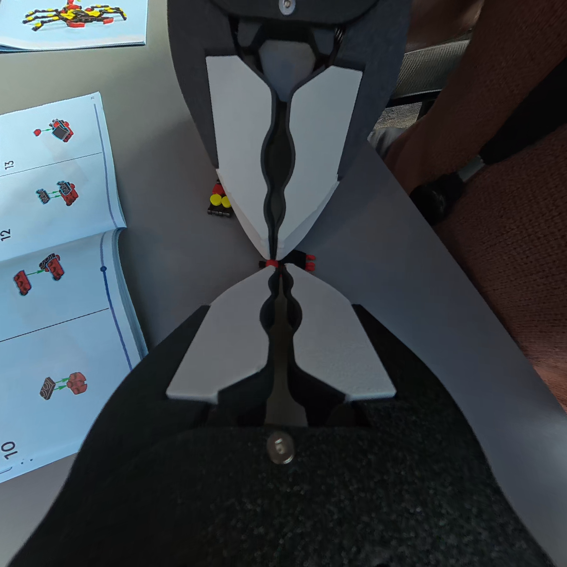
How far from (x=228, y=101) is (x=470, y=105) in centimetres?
15.1

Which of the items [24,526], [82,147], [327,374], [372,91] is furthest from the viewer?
[82,147]

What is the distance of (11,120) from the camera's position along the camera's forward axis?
191 mm

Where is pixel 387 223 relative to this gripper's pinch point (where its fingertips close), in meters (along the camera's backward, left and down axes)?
(-0.030, -0.076, -0.034)

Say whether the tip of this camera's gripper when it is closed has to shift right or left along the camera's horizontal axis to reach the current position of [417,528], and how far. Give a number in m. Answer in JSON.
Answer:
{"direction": "right", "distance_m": 0.023}

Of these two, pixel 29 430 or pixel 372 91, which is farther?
pixel 29 430

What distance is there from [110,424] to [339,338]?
0.066 metres

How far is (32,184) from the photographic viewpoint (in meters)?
0.174

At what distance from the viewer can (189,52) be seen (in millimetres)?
94

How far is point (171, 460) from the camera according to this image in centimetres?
4.7

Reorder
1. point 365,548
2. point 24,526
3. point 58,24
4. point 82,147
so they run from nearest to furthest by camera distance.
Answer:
1. point 365,548
2. point 24,526
3. point 82,147
4. point 58,24

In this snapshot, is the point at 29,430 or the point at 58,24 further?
the point at 58,24

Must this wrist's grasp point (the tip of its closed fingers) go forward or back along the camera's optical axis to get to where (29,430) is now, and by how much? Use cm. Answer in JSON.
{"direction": "back", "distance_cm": 1.9}

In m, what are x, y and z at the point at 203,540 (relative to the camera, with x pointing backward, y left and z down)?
(-0.038, 0.013, 0.041)

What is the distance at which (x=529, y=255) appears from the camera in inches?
5.10

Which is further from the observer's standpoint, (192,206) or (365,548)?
(192,206)

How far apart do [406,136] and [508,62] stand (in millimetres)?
114

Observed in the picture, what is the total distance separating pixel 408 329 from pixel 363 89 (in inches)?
5.15

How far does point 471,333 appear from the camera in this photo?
0.152 meters

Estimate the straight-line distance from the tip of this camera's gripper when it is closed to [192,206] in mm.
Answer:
86

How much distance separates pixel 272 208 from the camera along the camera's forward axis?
18.0cm

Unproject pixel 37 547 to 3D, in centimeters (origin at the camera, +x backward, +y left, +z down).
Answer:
(-4.0, 4.1, 4.5)

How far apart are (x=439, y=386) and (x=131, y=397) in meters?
0.083

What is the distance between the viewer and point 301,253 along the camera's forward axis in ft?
0.532

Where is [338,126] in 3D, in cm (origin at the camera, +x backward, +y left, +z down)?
(-10.3, -2.4, -6.8)

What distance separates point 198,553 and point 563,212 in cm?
18.2

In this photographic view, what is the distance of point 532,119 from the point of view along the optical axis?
0.394ft
